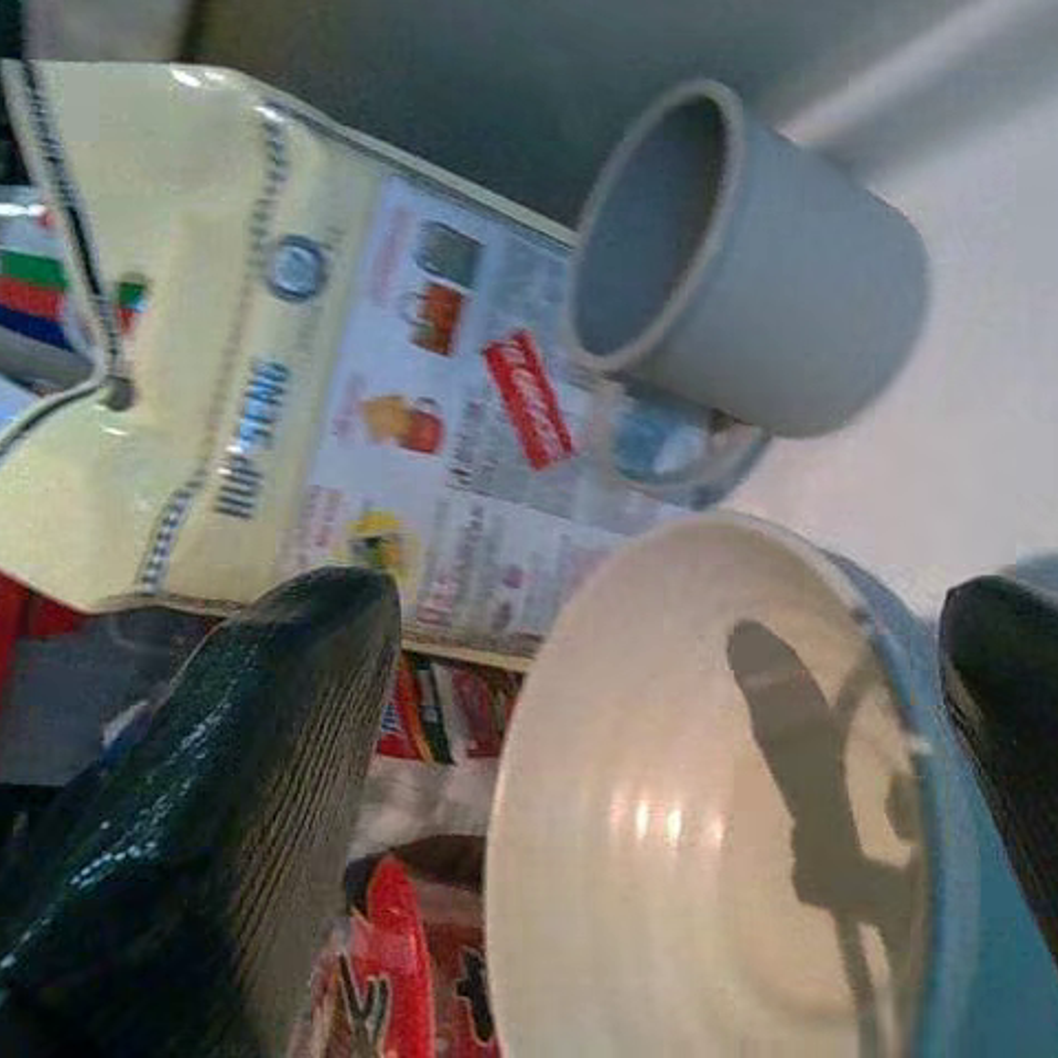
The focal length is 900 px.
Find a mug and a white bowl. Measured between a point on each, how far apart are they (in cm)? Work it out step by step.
Mug: at (748, 285), depth ≈ 22.9 cm
White bowl: at (732, 865), depth ≈ 24.9 cm
Difference across the image ≈ 15.5 cm
Depth difference = 24.9 - 22.9 = 2.0 cm
Total distance = √(difference across the image² + depth difference²) = √(15.5² + 2.0²) = 15.6 cm
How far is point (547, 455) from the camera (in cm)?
28.1
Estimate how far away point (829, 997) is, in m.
0.212
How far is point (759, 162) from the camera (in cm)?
22.4
